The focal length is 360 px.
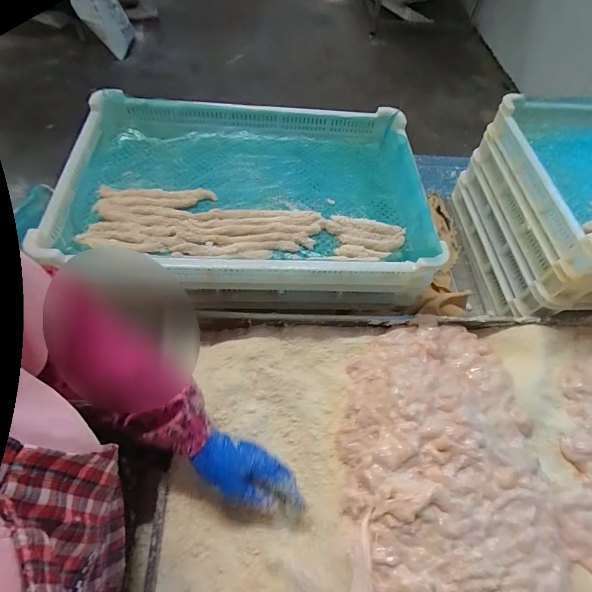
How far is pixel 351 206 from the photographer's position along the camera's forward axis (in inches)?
25.35

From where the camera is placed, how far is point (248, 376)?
0.549 m

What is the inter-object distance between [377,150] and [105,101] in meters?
0.537

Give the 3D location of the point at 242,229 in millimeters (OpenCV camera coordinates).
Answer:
(-85, -106, 579)

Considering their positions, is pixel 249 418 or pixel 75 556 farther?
pixel 249 418

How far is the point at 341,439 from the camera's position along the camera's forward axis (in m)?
0.510

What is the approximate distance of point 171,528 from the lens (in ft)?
1.393

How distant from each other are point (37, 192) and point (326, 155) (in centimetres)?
157.2

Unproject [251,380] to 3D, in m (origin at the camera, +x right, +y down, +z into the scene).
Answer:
(-0.067, 0.128, 0.548)

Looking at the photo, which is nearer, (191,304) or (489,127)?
(191,304)

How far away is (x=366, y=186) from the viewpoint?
0.677 m

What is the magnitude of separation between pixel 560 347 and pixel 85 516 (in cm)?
68.7

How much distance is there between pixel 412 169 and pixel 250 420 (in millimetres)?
510

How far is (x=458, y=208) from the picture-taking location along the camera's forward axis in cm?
84.3

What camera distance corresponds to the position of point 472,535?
0.424 meters

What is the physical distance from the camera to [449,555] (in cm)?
41.4

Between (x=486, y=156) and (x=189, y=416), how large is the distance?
0.730 m

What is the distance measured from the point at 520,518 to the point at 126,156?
2.726 feet

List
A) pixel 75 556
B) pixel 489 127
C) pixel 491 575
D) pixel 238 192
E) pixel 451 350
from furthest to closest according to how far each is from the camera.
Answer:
1. pixel 489 127
2. pixel 238 192
3. pixel 451 350
4. pixel 491 575
5. pixel 75 556

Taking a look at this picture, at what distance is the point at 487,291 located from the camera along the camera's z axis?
2.395 ft

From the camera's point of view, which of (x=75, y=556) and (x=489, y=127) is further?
(x=489, y=127)

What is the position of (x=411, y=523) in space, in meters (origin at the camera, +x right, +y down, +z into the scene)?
(0.137, 0.271, 0.429)

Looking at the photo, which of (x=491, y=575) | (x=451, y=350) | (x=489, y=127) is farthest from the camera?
(x=489, y=127)
